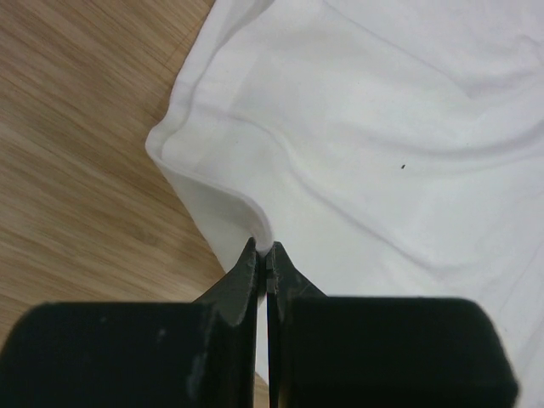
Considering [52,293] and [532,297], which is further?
[532,297]

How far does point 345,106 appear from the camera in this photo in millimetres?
212

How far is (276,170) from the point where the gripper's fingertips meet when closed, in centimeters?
6.2

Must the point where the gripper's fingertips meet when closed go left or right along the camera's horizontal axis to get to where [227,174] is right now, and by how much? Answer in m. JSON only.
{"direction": "left", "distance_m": 0.022}

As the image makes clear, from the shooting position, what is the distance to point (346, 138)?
0.217m

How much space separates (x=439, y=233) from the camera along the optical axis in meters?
0.271

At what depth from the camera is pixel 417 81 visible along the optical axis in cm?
23.4

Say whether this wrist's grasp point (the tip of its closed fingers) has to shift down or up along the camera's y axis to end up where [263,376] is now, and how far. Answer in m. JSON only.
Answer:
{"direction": "down", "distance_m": 0.027}

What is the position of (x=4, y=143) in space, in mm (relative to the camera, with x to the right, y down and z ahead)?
(-116, -27, 143)

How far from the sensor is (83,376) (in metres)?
0.029

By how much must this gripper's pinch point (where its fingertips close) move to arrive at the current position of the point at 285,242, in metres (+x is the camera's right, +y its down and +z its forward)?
(0.011, 0.005, 0.061)

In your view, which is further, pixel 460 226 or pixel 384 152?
pixel 460 226

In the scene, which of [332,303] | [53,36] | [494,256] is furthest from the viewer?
[494,256]

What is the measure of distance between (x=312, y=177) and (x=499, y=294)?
251mm

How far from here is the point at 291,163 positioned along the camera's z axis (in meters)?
0.201

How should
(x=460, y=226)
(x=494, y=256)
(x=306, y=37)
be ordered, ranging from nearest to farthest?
(x=306, y=37)
(x=460, y=226)
(x=494, y=256)

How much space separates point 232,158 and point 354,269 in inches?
4.76

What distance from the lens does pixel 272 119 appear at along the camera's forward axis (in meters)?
0.192

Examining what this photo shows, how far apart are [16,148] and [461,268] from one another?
0.324 m

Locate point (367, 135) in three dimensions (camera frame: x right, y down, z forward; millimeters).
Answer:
(64, -47, 224)

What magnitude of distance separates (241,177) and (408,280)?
16.5 cm

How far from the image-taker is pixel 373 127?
0.224 metres

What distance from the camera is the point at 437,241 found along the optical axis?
272 mm

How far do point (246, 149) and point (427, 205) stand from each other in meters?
0.157

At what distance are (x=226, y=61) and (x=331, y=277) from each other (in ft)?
0.499

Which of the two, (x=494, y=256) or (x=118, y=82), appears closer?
(x=118, y=82)

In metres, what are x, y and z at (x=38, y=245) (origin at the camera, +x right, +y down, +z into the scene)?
(-0.110, 0.018, 0.155)
